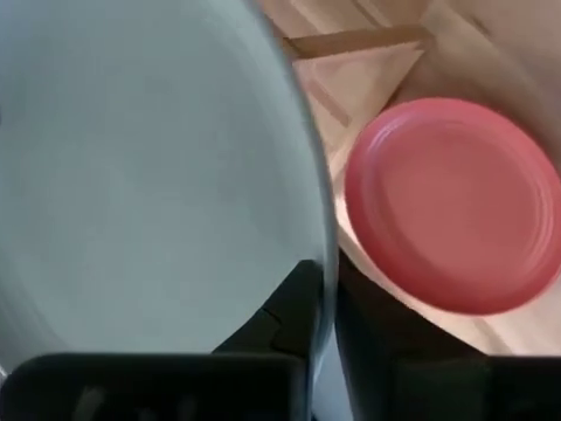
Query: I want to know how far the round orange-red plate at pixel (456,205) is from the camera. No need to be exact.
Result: It's roughly 33 centimetres from the lens.
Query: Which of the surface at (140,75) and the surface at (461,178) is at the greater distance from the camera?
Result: The surface at (461,178) is more distant.
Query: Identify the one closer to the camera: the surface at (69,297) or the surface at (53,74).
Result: The surface at (53,74).
